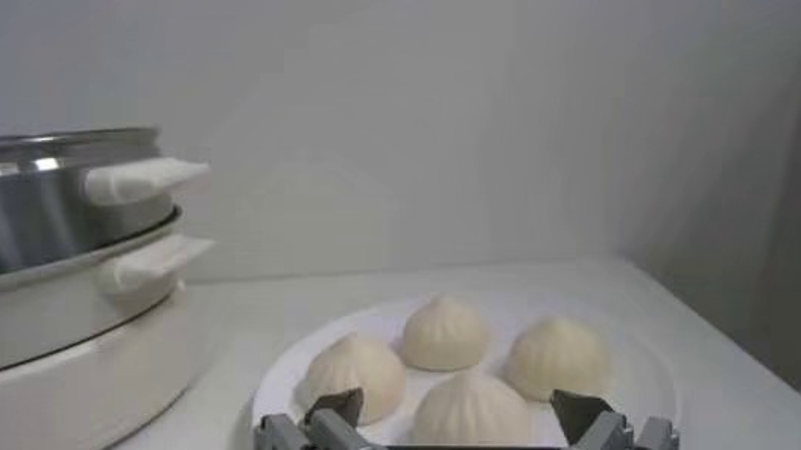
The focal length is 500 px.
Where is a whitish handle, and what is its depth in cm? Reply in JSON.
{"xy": [123, 183], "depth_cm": 32.3}
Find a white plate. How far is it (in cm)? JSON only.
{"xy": [640, 396], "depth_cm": 39.1}
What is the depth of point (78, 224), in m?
0.32
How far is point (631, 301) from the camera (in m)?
0.59
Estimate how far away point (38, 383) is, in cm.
31.6
